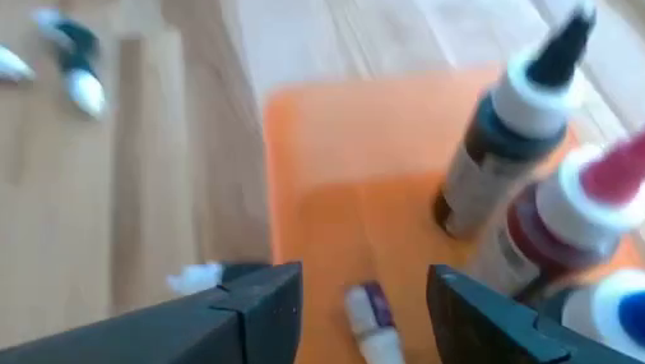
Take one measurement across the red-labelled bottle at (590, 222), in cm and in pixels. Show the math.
Real span ≈ 3.1 cm
Edges: (553, 175), (614, 252)
Span in pixels = √((614 − 553)² + (252 − 175)²) = 98 px
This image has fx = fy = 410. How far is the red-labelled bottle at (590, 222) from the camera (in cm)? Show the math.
Distance from the camera = focal length × real span ÷ span in pixels = 410 × 3.1 ÷ 98 = 13.0 cm
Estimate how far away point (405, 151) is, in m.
0.247
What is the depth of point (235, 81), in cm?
27.2
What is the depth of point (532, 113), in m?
0.141
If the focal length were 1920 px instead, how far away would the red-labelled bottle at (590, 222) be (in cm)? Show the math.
Distance from the camera = focal length × real span ÷ span in pixels = 1920 × 3.1 ÷ 98 = 60.7 cm
